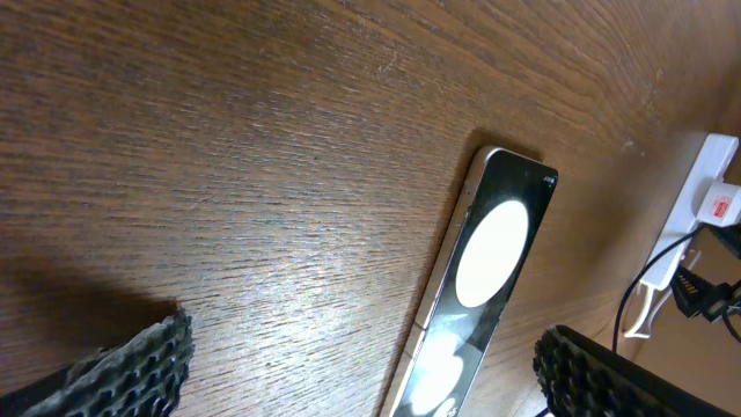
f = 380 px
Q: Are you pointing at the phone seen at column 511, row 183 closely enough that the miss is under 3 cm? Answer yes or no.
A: no
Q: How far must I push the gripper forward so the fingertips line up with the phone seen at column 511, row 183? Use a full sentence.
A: In the pointing direction, the distance still to close between the jaws and the phone seen at column 511, row 183 is 0.082 m.
